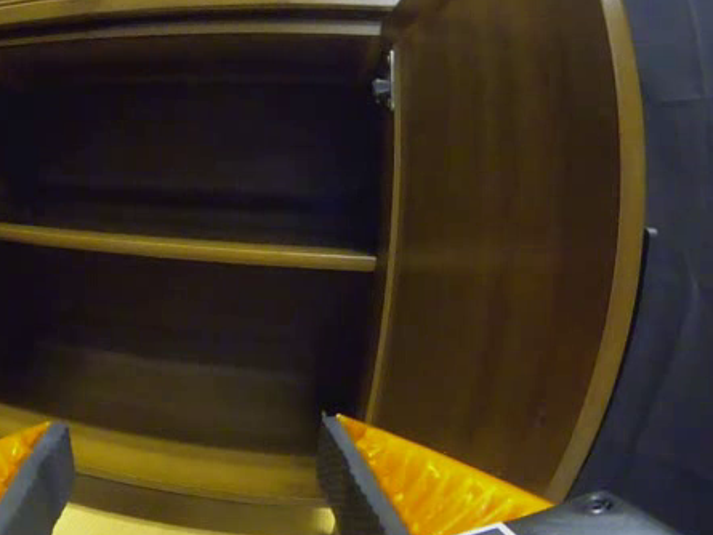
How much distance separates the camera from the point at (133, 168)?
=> Maybe 67.1 centimetres.
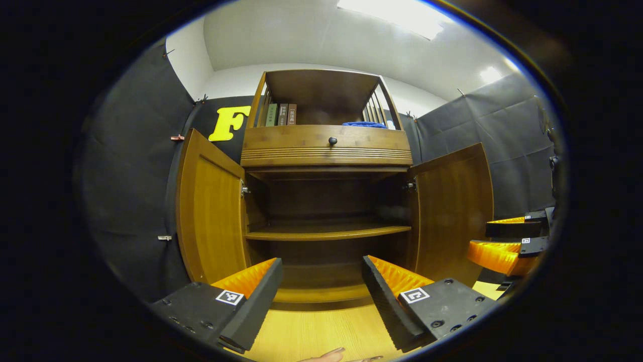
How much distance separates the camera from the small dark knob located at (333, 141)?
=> Maybe 46.9 centimetres.
